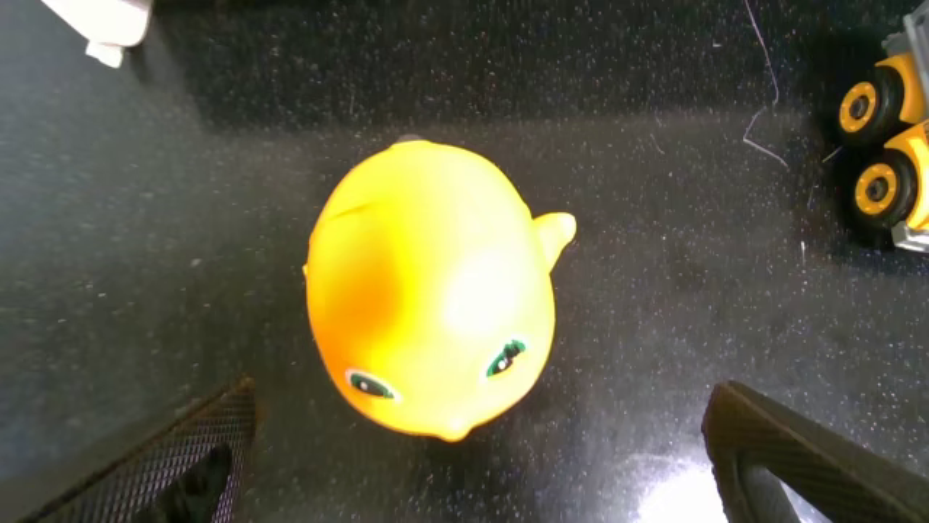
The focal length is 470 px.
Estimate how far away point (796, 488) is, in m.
0.07
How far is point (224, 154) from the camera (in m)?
0.28
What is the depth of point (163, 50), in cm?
30.7
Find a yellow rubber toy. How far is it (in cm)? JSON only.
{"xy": [434, 314], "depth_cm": 8.9}
